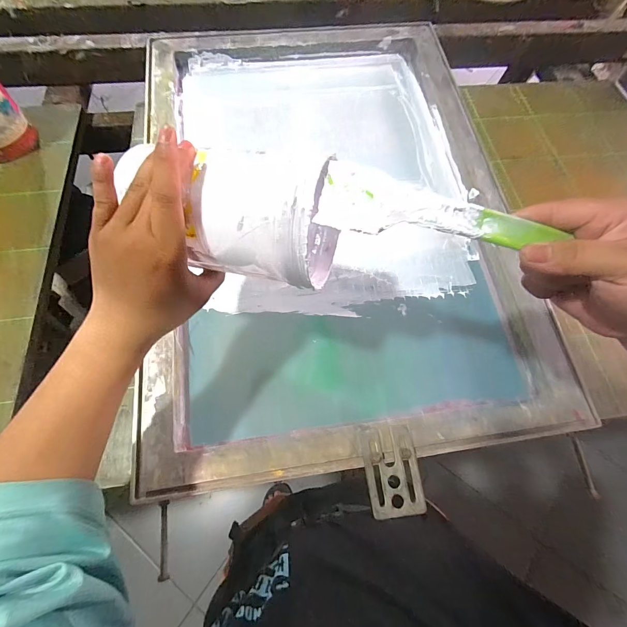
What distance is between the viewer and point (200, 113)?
529 millimetres

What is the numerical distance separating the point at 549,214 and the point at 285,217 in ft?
0.537

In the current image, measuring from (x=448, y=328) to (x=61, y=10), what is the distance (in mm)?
878

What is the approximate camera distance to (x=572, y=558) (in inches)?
41.89

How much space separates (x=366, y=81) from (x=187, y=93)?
0.296 meters

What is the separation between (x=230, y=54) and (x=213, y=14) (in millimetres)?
213

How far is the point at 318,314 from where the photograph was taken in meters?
0.413

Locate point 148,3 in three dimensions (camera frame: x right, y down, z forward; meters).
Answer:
(-0.317, -0.594, 0.646)

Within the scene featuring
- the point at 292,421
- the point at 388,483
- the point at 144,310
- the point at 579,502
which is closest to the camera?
the point at 144,310

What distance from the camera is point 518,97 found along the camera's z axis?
2.058 ft

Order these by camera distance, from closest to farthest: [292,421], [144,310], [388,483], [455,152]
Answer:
[144,310], [388,483], [292,421], [455,152]

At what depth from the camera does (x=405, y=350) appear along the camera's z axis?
40.6 centimetres

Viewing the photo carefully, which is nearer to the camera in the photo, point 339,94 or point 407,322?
point 407,322

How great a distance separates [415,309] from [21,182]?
0.605m

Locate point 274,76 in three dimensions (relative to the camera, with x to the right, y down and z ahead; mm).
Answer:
(-65, -397, 563)

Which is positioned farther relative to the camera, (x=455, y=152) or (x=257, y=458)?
(x=455, y=152)

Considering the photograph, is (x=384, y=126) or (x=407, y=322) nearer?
(x=407, y=322)

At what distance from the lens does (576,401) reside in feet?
1.200

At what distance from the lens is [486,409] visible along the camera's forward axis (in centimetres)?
35.7

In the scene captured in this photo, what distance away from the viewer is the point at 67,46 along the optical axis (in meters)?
0.569

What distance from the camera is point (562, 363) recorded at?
37.8cm

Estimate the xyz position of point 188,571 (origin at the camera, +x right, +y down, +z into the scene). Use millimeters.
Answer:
(-388, 802, 1046)

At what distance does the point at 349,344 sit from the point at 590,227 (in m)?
0.250
